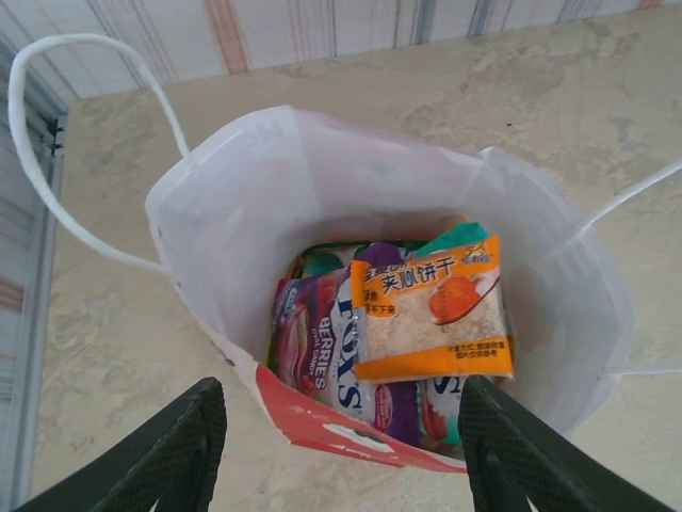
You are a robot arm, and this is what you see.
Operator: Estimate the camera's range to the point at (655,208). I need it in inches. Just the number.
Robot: 19.2
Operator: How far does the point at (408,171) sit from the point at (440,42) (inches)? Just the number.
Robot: 17.1
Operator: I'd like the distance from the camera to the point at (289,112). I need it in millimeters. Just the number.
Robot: 234
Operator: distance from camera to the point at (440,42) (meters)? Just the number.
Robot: 0.606
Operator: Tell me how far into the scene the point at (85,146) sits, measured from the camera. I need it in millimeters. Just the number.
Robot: 552
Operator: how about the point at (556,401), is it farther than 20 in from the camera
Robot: No
